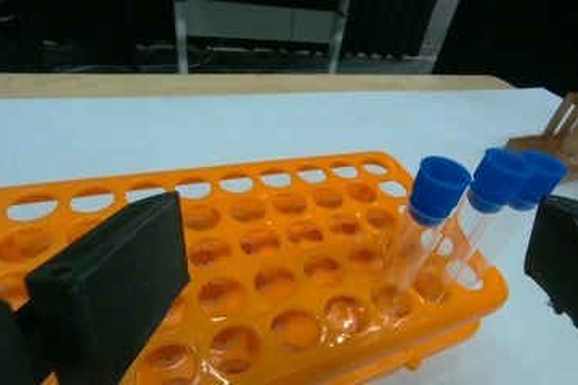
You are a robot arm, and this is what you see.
Query: Is the blue cap at (x=443, y=178) thinner than 3.5 cm across?
1. No
2. Yes
Result: 2
Query: Relative to the orange rack at (x=273, y=321), tell me if the blue-capped test tube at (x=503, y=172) is right or left in the image.
1. left
2. right
Result: 2
Query: Which side of the image would the orange rack at (x=273, y=321) move toward on its way to the blue cap at (x=443, y=178), the left or the right?
1. left
2. right
Result: 2
Query: In the camera image, is the blue cap at (x=443, y=178) up or down from the orange rack at (x=273, y=321)?
1. up
2. down
Result: 1
Query: Taking the orange rack at (x=273, y=321) as the starting point, is the blue-capped test tube up or down in the frame?
1. down
2. up
Result: 2
